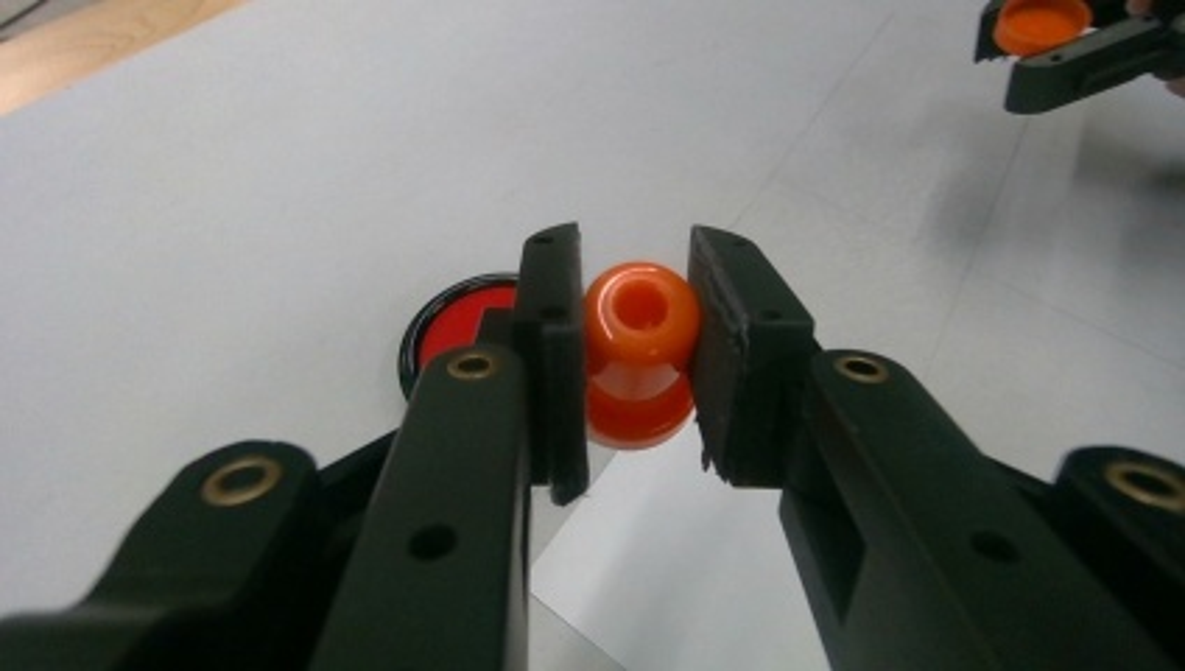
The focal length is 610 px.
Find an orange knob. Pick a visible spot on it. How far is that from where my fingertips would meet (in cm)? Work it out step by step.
Where the fingertips would meet: pixel (619, 309), depth ≈ 10.8 cm
Orange knob: pixel (638, 300), depth ≈ 10.4 cm
Ahead = object depth - fingertip depth = 10.4 - 10.8 = -0.4 cm
Right of the fingertips ≈ 0.3 cm
Down from the fingertips ≈ -0.1 cm
Distance = sqrt(ahead^2 + right^2 + down^2) = sqrt((-0.4)^2 + 0.3^2 + (-0.1)^2) = 0.5 cm
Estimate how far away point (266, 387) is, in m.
0.202
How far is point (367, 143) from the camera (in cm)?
27.3
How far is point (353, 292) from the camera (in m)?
0.227
